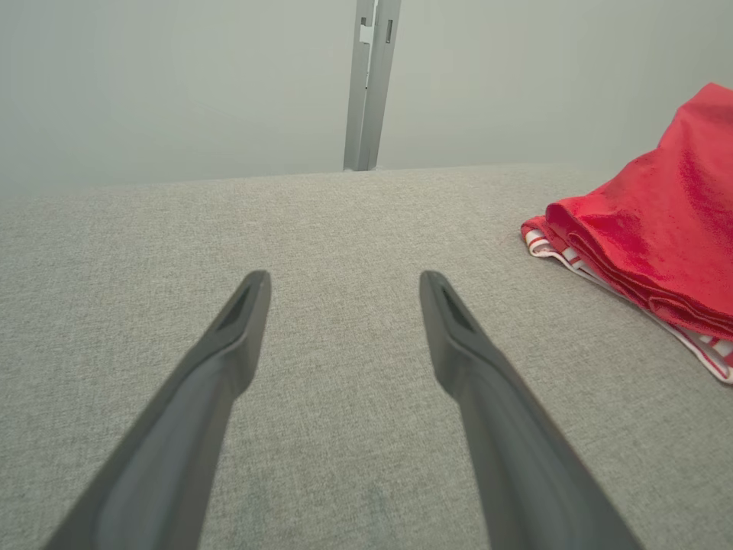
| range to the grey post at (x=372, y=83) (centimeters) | 65.9 |
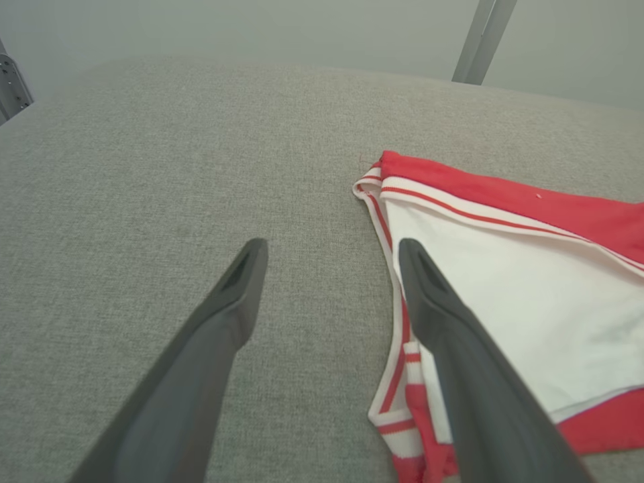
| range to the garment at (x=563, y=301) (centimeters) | 16.3 |
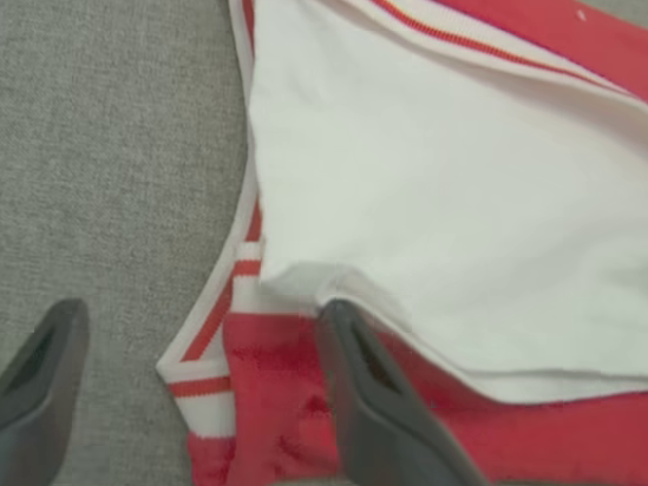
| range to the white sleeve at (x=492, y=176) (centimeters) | 16.8 |
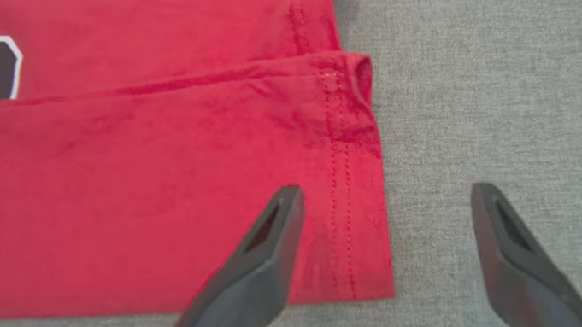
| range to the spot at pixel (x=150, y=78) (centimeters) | 17.9 |
